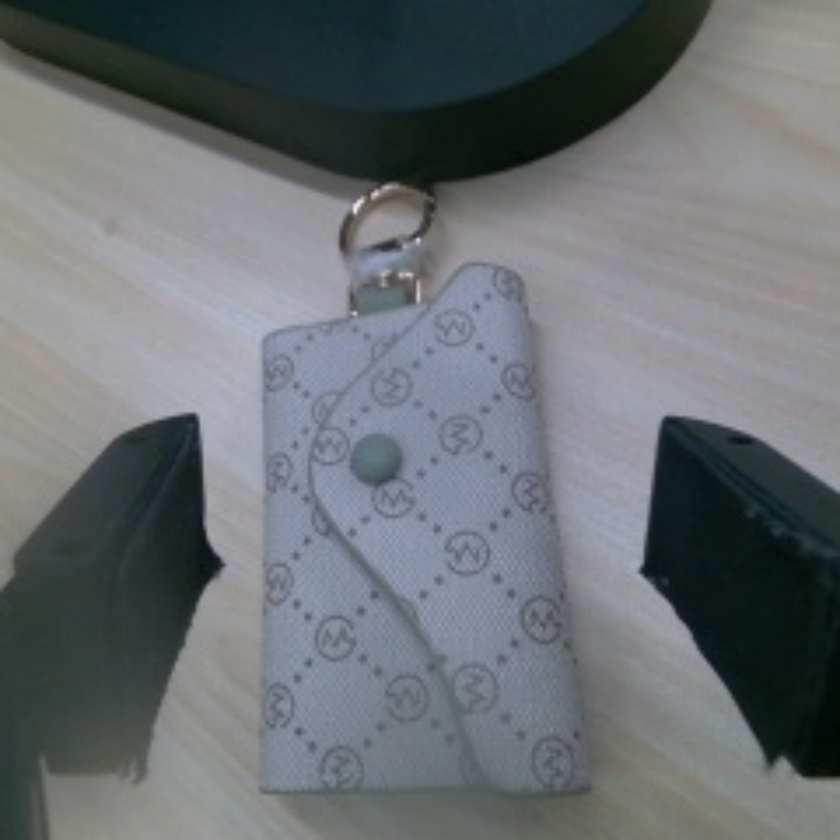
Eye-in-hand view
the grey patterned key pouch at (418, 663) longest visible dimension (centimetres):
9.6
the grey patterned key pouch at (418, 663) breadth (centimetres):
6.0
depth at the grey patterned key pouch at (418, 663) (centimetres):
14.5
